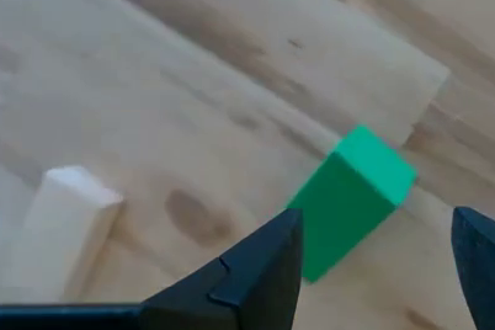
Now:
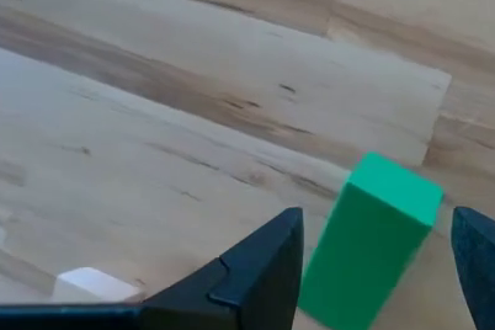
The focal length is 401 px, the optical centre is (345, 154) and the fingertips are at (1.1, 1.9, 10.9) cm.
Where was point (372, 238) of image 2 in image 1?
[345, 203]
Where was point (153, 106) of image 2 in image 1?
[164, 29]
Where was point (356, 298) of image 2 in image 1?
[319, 249]
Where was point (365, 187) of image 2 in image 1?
[349, 158]
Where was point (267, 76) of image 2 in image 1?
[279, 27]
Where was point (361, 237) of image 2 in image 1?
[336, 200]
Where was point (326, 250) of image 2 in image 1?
[302, 204]
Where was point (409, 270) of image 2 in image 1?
[368, 237]
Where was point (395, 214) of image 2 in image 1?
[371, 188]
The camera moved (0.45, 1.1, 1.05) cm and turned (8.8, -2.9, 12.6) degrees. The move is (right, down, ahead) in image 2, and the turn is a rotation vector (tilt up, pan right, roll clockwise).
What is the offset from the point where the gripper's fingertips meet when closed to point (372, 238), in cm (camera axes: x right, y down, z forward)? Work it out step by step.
In image 1: (345, 203)
Lens distortion: small
Without the rotation = (345, 203) rotated by (-8.8, 2.9, -12.6) degrees = (383, 263)
Shift in y = 263 - 238 = 25 px
Pixels from centre = 263 - 154 = 109 px
Depth = (focal length * move down - pixels from centre * move ahead) / shift = (401 * 1.1 - 109 * 1.05) / 25 = (441.1 - 114.45) / 25 = 326.65 / 25 = 13.1 cm
Right of the camera = (x - centre x) * depth / focal length = (372 - 345) * 13.1 / 401 = 0.9 cm
Down from the camera = (y - centre y) * depth / focal length = (238 - 154) * 13.1 / 401 = 2.7 cm
Offset = (right, down, depth) - fingertips = (0.9, 2.7, 13.1) - (1.1, 1.9, 10.9) = (-0.2, 0.8, 2.2) cm
Between the fingers? no
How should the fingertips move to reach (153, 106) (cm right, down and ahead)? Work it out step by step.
In image 1: (164, 29)
Lens distortion: small
Without the rotation = (164, 29) rotated by (-8.8, 2.9, -12.6) degrees = (177, 133)
Shift in y = 133 - 106 = 27 px
Pixels from centre = 133 - 154 = -21 px
Depth = (focal length * move down - pixels from centre * move ahead) / shift = (401 * 1.1 - (-21) * 1.05) / 27 = (441.1 - (-22.05)) / 27 = 463.15 / 27 = 17.2 cm
Right of the camera = (x - centre x) * depth / focal length = (153 - 345) * 17.2 / 401 = -8.2 cm
Down from the camera = (y - centre y) * depth / focal length = (106 - 154) * 17.2 / 401 = -2.1 cm
Offset = (right, down, depth) - fingertips = (-8.2, -2.1, 17.2) - (1.1, 1.9, 10.9) = (-9.3, -4.0, 6.3) cm
Between the fingers? no
